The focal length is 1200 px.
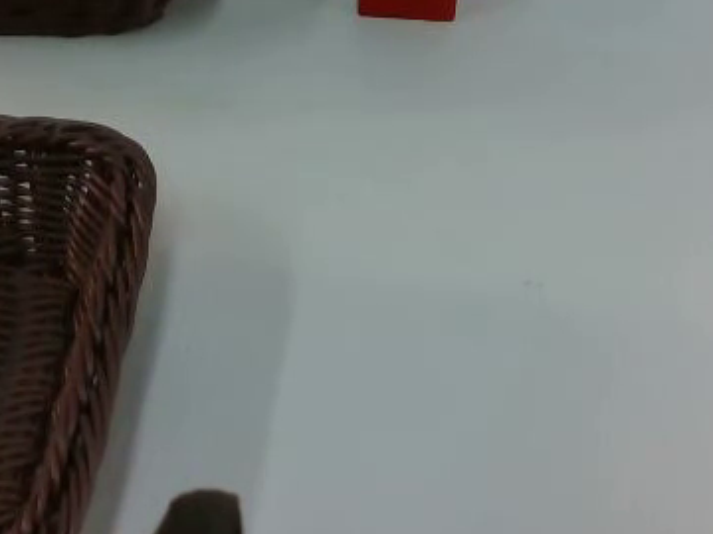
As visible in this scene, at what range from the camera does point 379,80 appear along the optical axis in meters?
0.570

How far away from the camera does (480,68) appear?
0.577 m

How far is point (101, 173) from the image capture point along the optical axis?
0.448 m

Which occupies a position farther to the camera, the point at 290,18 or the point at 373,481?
the point at 290,18

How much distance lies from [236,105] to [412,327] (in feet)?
0.489

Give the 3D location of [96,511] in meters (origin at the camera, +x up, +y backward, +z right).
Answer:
(-0.087, -0.426, -0.092)

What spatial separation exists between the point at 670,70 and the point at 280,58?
18.4cm

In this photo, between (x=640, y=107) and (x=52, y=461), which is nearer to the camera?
(x=52, y=461)

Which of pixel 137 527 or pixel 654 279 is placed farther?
pixel 654 279

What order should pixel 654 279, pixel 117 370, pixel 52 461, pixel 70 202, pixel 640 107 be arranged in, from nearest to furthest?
pixel 52 461, pixel 117 370, pixel 70 202, pixel 654 279, pixel 640 107

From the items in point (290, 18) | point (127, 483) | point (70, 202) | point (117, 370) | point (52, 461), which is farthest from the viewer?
point (290, 18)

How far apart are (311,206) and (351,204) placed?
1.7 centimetres

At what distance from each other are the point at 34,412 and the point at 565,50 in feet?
1.006

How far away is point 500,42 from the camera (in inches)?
23.18

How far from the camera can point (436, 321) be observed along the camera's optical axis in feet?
1.580

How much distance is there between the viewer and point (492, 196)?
52.5 cm

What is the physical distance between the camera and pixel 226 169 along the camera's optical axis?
53.3cm

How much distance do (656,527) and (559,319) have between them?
0.301 feet

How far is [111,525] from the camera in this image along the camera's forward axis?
423 millimetres

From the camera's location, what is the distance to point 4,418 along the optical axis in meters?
0.437

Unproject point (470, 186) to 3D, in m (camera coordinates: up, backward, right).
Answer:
(0.035, -0.528, 0.050)

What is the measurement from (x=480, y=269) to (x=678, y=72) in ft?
0.514

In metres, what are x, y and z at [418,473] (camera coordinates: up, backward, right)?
(-0.075, -0.438, 0.022)
